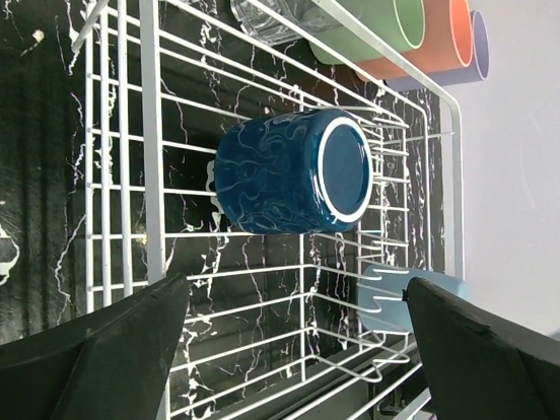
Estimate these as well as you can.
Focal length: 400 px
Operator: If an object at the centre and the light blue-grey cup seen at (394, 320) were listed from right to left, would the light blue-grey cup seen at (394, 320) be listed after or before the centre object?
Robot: Before
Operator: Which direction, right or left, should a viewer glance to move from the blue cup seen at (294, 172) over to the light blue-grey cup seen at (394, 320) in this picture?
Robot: Right
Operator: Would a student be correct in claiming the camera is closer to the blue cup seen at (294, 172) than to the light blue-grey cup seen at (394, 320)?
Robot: Yes
